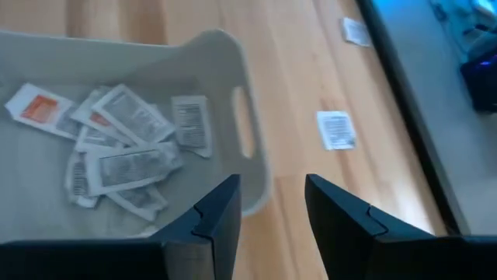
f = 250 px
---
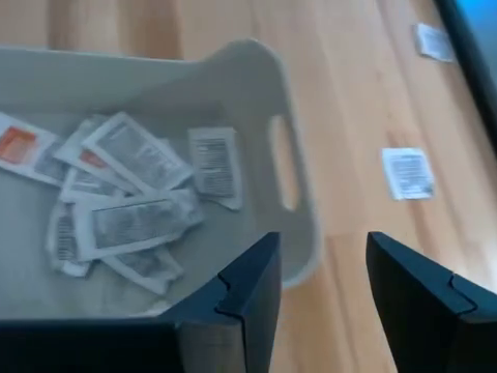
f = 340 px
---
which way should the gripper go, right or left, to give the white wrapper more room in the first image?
right
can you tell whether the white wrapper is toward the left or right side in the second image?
left
